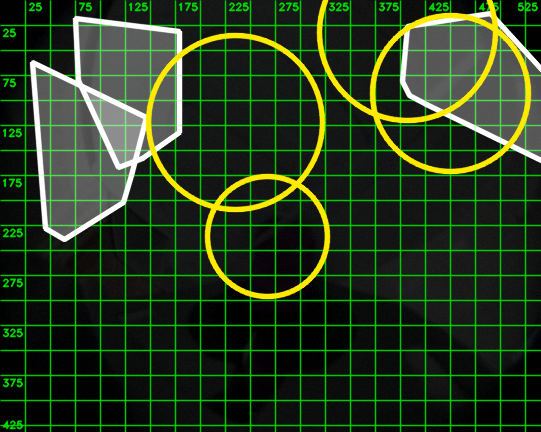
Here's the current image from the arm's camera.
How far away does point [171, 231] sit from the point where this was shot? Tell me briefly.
15.1cm from the camera.
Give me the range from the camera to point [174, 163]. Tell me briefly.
About 9.1cm.
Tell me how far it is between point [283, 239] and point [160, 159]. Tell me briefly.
~13.1cm
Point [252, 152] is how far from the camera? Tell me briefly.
Its depth is about 8.1cm.
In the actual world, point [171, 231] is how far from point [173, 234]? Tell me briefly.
Roughly 0.5cm in a straight line.
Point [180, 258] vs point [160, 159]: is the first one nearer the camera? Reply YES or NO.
NO
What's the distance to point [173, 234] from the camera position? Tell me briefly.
About 15.2cm.
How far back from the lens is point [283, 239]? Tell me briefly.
Roughly 9.8cm from the viewpoint.
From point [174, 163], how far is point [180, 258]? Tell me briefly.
Straight line: 13.1cm.
